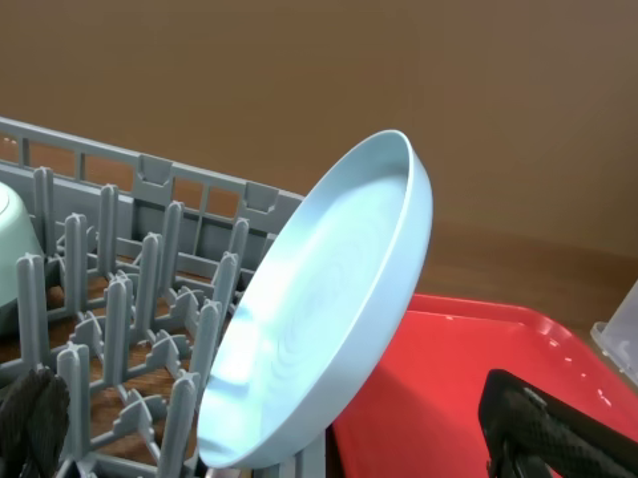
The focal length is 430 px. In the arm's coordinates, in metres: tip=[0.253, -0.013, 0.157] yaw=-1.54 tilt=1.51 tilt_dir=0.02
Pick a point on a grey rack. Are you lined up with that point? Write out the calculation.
Grey rack: at (154, 221)
Spot straight below the gripper: below the image
Offset right in the image ≈ -0.084 m
Offset up in the image ≈ 0.298 m
Image right, in the arm's axes = (cos(yaw), sin(yaw)) = (cos(-1.54), sin(-1.54)) = (0.031, -1.000)
Image up, in the arm's axes = (-sin(yaw), cos(yaw)) = (1.000, 0.031)
Move = offset right × image right + offset up × image up = -0.084 × (0.031, -1.000) + 0.298 × (1.000, 0.031) = (0.295, 0.093) m
Target = tip + move = (0.253, -0.013) + (0.295, 0.093) = (0.548, 0.080) m
Distance to move = √(0.295² + 0.093²) = 0.309 m
Lined up (within 0.02 m)? 0.309 ≥ 0.02, so no
